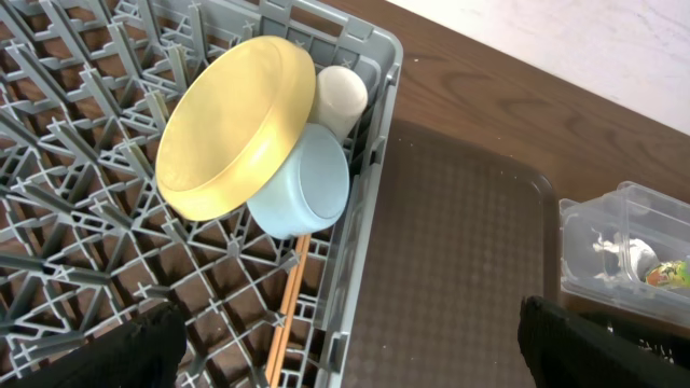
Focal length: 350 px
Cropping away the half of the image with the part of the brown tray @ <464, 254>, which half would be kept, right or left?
Left
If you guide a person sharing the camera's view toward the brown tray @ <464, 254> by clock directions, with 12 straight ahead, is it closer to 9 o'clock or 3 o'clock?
3 o'clock
